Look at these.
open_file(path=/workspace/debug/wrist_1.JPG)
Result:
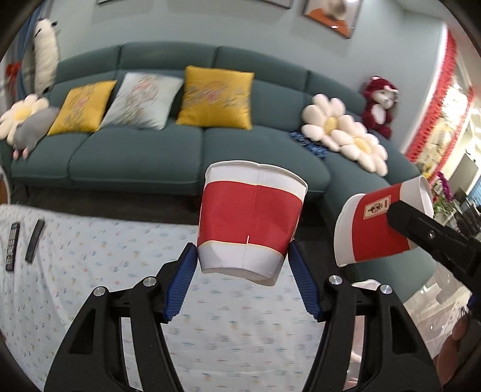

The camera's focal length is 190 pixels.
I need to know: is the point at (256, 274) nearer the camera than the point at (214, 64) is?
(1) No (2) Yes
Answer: 2
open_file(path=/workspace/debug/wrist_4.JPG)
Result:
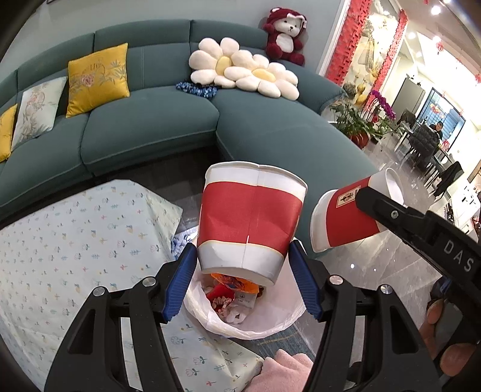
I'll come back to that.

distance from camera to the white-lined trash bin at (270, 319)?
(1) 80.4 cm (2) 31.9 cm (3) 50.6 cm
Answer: 2
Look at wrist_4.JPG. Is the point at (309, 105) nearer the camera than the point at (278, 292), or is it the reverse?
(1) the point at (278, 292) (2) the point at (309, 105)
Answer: 1
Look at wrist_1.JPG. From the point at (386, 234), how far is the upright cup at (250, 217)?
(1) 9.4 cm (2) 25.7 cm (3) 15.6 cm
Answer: 1
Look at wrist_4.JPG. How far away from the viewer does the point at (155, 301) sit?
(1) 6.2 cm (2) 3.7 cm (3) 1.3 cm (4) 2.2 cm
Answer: 1
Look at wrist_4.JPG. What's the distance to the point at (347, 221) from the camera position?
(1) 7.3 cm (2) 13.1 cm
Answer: 2
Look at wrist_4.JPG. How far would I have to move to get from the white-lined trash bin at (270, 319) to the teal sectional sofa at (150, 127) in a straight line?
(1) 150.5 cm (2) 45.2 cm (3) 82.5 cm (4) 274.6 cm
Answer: 3
